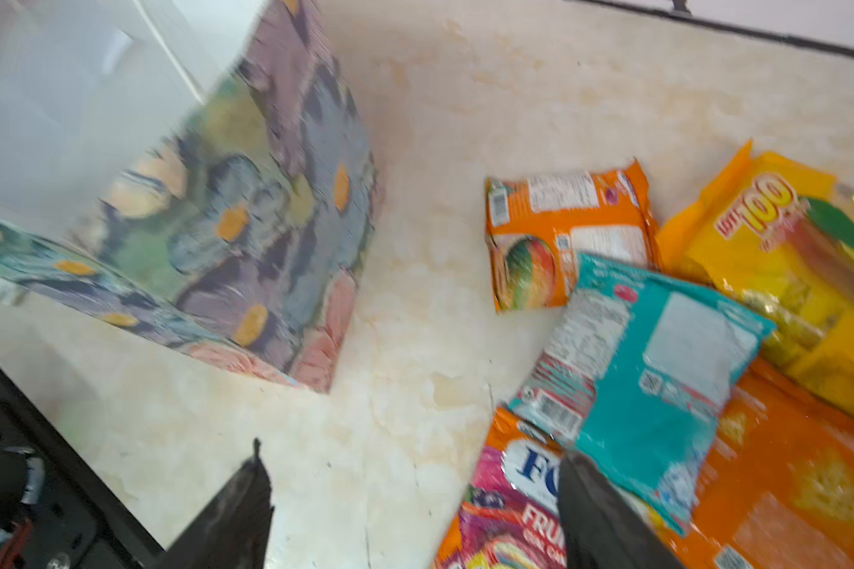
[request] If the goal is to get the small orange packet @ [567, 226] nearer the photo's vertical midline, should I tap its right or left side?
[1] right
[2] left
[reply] 1
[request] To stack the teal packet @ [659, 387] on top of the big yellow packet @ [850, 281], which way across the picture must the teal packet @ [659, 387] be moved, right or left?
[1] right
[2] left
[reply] 1
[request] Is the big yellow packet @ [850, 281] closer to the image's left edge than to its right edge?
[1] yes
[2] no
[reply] 2
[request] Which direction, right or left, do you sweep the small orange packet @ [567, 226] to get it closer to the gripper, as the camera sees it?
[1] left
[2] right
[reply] 1
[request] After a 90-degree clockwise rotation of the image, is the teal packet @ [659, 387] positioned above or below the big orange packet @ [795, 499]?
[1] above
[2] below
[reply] 1
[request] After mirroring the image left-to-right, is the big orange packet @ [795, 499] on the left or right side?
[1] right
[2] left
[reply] 2
